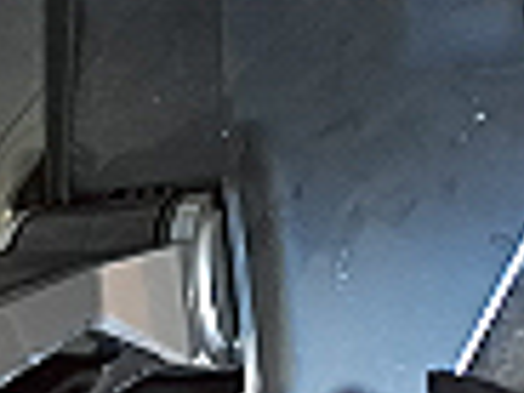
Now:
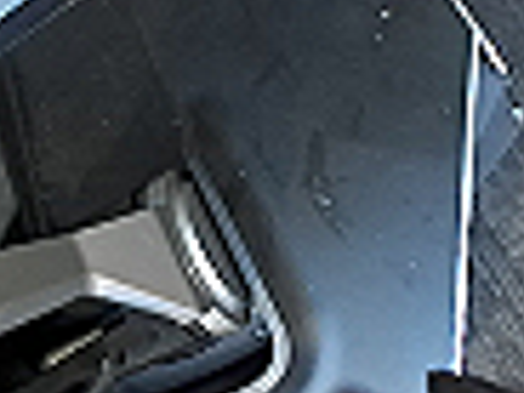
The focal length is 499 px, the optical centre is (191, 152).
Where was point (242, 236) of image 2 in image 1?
[250, 278]
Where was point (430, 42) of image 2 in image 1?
[512, 164]
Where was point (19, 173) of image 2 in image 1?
[55, 119]
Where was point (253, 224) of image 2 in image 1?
[265, 270]
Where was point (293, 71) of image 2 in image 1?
[362, 134]
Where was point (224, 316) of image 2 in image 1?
[210, 358]
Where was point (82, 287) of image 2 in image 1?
[94, 322]
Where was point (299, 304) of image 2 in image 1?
[281, 360]
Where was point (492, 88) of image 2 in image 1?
out of view
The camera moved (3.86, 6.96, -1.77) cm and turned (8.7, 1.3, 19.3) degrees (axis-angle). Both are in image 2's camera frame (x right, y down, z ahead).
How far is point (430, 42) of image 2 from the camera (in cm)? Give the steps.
Match in image 1: (512, 164)
Lens distortion: small
Without the rotation = (512, 164) rotated by (-8.7, -1.3, -19.3) degrees = (495, 134)
Disparity in y = 134 - 42 = 92 px
Pixels from centre = 134 - 152 = -18 px
Depth = (focal length × move down - pixels from centre × move ahead) / disparity = (499 × 6.96 - (-18) × (-1.77)) / 92 = (3473.04 - 31.86) / 92 = 3441.18 / 92 = 37.4 cm
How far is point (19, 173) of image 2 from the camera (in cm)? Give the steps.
Match in image 1: (55, 119)
Lens distortion: small
Without the rotation = (55, 119) rotated by (-8.7, -1.3, -19.3) degrees = (51, 243)
Disparity in y = 243 - 173 = 70 px
Pixels from centre = 243 - 152 = 91 px
Depth = (focal length × move down - pixels from centre × move ahead) / disparity = (499 × 6.96 - 91 × (-1.77)) / 70 = (3473.04 - (-161.07)) / 70 = 3634.11 / 70 = 51.9 cm
